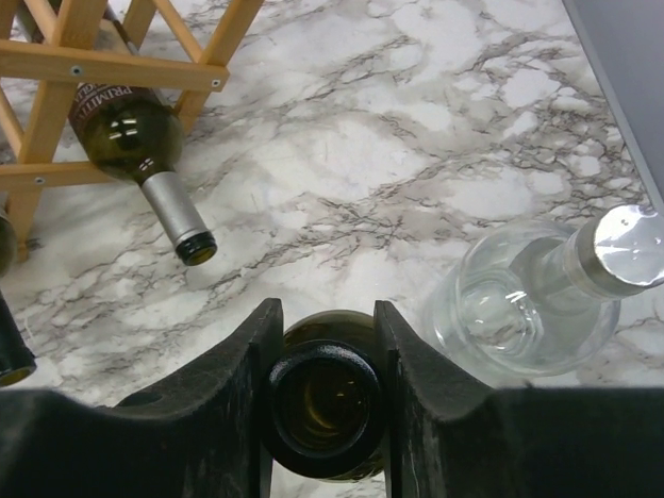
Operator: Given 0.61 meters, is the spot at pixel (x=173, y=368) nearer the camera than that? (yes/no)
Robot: yes
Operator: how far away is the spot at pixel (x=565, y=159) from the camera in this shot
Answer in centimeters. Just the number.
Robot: 43
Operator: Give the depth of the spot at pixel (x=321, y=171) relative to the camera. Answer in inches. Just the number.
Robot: 17
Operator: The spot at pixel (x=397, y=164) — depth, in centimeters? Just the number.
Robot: 43
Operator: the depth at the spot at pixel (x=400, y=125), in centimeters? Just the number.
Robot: 45
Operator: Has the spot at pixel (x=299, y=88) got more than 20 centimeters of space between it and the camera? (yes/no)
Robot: yes
